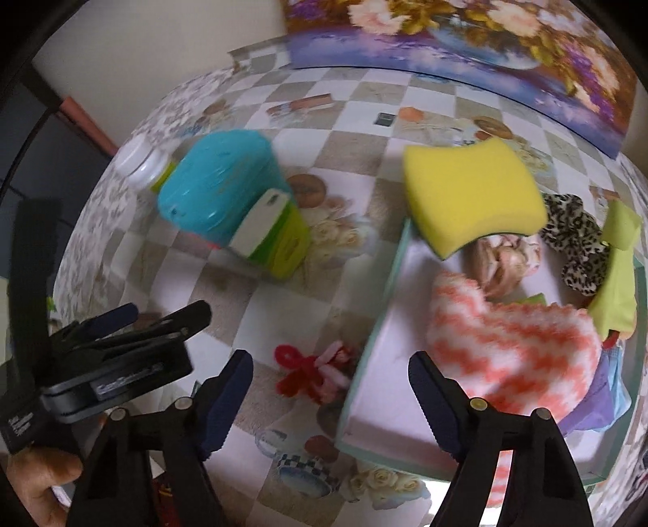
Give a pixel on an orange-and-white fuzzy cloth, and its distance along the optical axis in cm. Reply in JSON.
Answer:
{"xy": [510, 344], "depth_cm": 10.2}

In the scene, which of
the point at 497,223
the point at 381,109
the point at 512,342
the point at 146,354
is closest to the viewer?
the point at 146,354

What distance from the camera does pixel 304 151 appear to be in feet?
0.78

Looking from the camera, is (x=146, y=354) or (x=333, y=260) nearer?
(x=146, y=354)

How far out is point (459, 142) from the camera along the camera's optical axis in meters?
0.20

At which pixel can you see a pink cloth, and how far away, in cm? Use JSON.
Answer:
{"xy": [506, 259], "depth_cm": 13.7}

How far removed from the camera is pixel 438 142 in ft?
0.68

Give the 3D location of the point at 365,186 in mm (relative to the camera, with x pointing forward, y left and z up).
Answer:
(210, -33, 89)

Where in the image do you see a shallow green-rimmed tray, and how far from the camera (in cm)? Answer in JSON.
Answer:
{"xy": [367, 348], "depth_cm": 14.3}

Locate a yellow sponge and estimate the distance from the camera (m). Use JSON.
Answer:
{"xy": [474, 195], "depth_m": 0.124}

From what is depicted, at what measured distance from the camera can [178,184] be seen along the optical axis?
0.14m

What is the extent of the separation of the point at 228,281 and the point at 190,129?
0.33 m

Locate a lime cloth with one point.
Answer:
(614, 276)

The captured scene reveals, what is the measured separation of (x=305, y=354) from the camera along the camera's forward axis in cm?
18.0

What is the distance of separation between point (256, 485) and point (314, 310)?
16.2 centimetres

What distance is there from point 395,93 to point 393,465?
38.2 centimetres

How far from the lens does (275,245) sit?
15.4 cm

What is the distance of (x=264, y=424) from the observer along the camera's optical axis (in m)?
0.17

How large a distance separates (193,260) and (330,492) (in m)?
0.25

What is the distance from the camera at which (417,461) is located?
0.14 meters

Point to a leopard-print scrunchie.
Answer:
[574, 244]

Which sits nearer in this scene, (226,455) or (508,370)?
(508,370)

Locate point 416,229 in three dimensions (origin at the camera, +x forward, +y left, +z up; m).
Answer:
(0.183, -0.069, 0.044)
